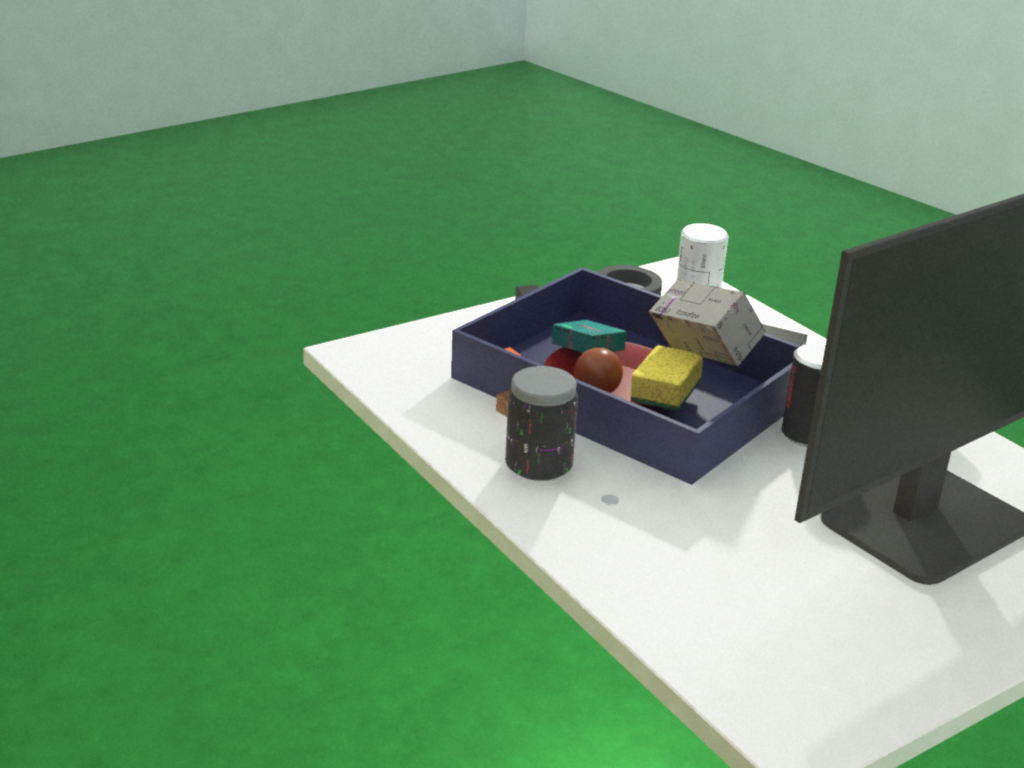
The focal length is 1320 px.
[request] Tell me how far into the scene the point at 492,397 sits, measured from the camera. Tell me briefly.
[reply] Roughly 1.81 m.
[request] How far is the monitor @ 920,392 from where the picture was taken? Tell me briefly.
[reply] 1.44 m or so.
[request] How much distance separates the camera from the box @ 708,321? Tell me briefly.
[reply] Depth: 1.73 m.
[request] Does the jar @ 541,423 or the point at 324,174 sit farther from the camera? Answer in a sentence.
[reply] The point at 324,174 is deeper.
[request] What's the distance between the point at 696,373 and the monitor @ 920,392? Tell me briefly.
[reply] Straight line: 0.40 m.
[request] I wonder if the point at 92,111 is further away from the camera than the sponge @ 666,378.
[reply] Yes.
